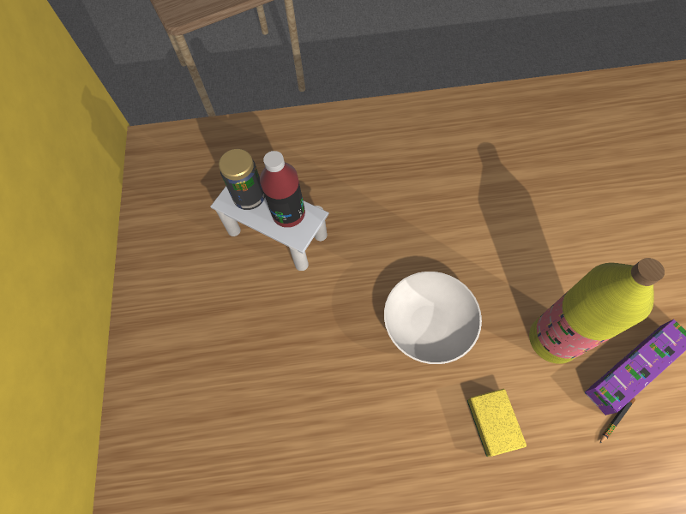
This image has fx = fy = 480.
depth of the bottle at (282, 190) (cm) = 74.7
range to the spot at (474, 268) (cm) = 90.4
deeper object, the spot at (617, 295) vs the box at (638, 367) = box at (638, 367)
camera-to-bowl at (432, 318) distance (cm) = 86.2
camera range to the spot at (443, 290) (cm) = 86.9
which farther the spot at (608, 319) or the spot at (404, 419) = spot at (404, 419)
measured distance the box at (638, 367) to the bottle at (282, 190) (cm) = 64.4
